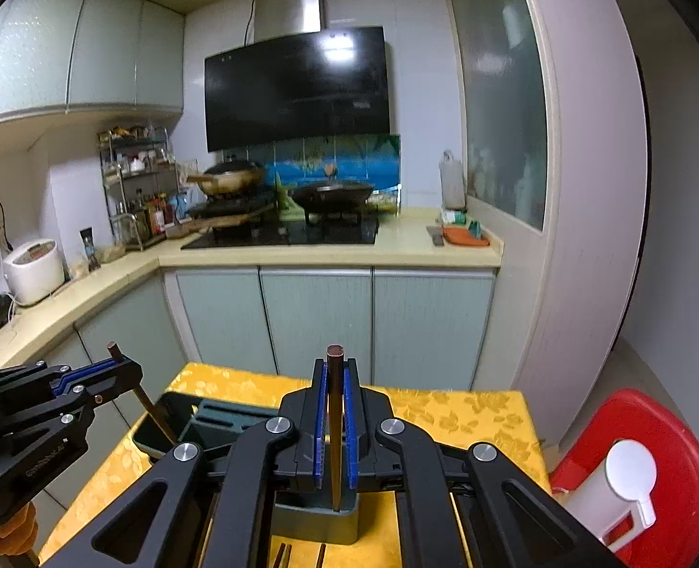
1. Camera-wise, the spot at 407,352 or the holder located at 324,515, which is closer?
Options: the spot at 407,352 | the holder located at 324,515
the holder located at 324,515
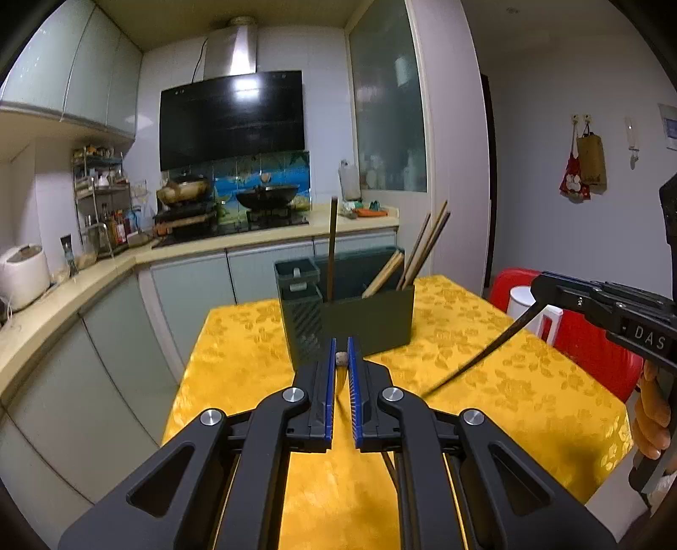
2. Camera-wise, the spot at 323,257 or the black wok located at 267,197, which is closer?
Options: the black wok located at 267,197 | the spot at 323,257
the spot at 323,257
